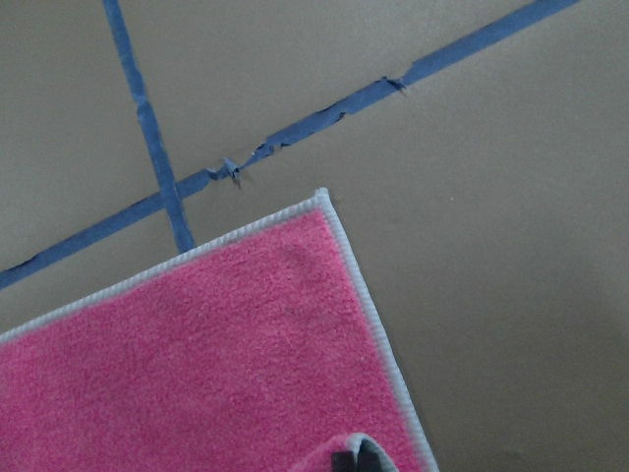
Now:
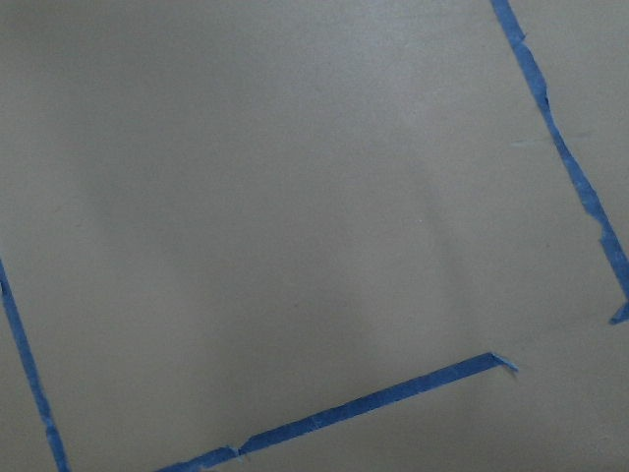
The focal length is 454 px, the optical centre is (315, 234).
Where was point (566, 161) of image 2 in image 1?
out of view
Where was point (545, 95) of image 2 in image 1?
out of view
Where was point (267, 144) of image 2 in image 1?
out of view
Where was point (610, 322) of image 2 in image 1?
out of view
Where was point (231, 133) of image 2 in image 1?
out of view
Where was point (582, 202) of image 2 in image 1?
out of view
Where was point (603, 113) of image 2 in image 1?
out of view
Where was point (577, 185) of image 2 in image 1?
out of view
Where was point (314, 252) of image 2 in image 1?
out of view
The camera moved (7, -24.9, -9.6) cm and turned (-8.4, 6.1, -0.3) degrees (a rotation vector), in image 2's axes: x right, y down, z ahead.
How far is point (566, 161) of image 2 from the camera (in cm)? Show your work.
Match in image 1: out of view, so can't triangulate
Estimated depth: about 28.3 cm
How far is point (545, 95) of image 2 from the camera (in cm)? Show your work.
Match in image 1: out of view, so can't triangulate
Estimated depth: about 28.7 cm
